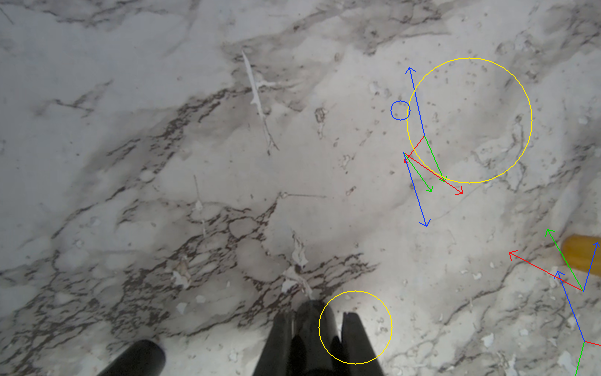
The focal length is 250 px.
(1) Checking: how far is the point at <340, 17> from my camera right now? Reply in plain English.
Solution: The point at <340, 17> sits about 12.1 cm away.
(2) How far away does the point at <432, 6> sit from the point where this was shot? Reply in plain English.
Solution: The camera is 12.4 cm from the point at <432, 6>.
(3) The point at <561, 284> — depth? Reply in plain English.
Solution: Somewhere near 12.6 cm.
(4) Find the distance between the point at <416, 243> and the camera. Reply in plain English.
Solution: 12.2 cm, roughly.
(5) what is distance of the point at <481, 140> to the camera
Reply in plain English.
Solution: Roughly 12.4 cm from the viewpoint.
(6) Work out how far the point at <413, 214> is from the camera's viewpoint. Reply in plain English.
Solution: About 12.2 cm.
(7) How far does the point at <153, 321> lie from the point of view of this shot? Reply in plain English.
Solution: Its depth is about 11.5 cm.
